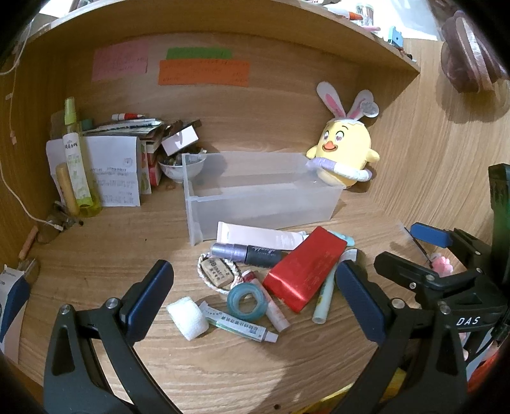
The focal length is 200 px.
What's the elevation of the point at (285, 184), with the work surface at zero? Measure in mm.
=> It's 0mm up.
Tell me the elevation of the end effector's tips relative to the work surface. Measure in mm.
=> I'd estimate 96mm.
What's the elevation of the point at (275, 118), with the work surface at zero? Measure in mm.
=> Its height is 136mm.
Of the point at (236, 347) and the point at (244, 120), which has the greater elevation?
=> It's the point at (244, 120).
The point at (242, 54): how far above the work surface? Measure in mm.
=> Its height is 288mm.
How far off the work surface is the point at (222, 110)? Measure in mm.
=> It's 148mm up.
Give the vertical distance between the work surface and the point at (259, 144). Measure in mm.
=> Its height is 65mm.
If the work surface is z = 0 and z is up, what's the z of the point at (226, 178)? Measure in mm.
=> Its height is 23mm.
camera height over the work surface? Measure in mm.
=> It's 197mm up.
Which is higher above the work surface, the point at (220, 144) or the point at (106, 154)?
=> The point at (106, 154) is higher.
